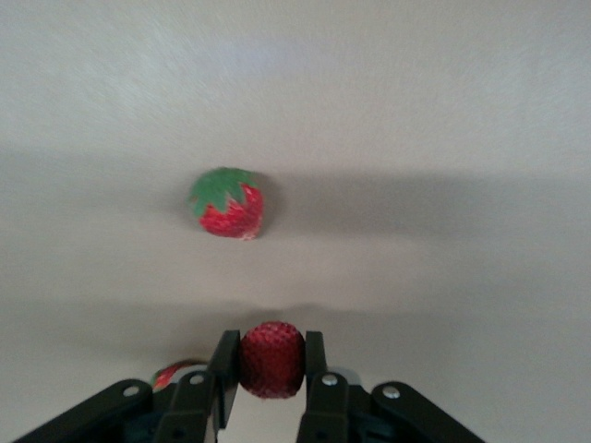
**Is the strawberry seen at (271, 359) or is pixel (412, 211) the farther one from the camera?
Options: the strawberry seen at (271, 359) | pixel (412, 211)**
pixel (412, 211)

**Is pixel (496, 323) or is pixel (248, 201) the farther one from the camera?
Options: pixel (496, 323) | pixel (248, 201)**
pixel (496, 323)

**How far away does pixel (556, 181) sit from the point where this was shot?
Options: 3.3 inches | 6.8 inches**
6.8 inches

**What's the camera's distance to pixel (184, 266)?
Options: 11.6 inches | 18.9 inches | 7.1 inches**
7.1 inches

**What's the distance from my viewpoint to pixel (354, 144)?
Options: 6.5 inches | 4.2 inches**
6.5 inches

**Distance of pixel (52, 272) from the lens?
Options: 38.5 inches | 21.8 inches | 7.0 inches | 12.4 inches**
7.0 inches

